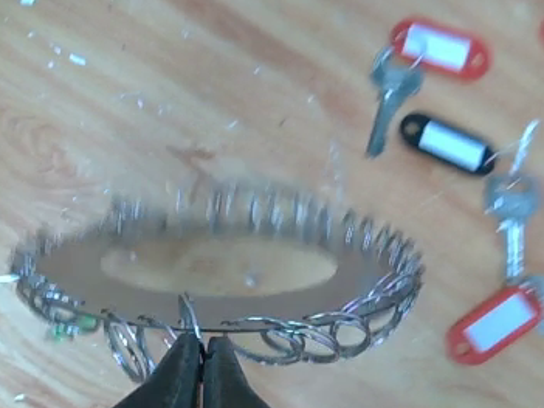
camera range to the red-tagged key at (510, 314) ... 0.282 metres
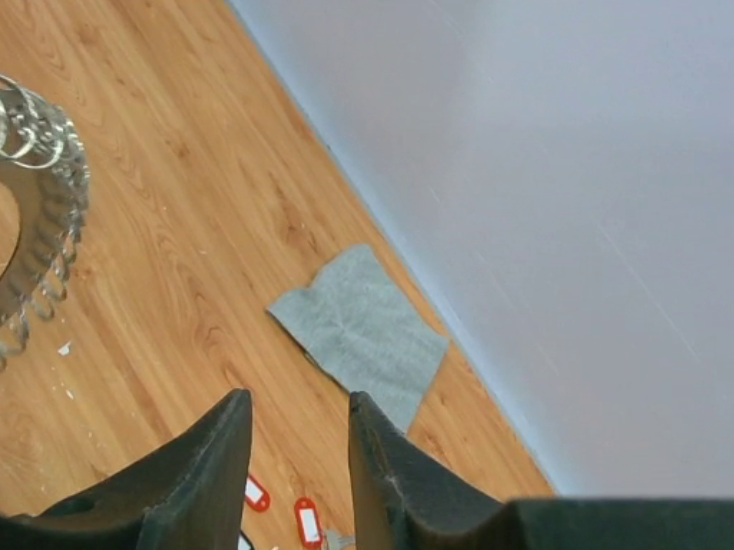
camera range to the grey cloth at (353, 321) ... 0.658 metres
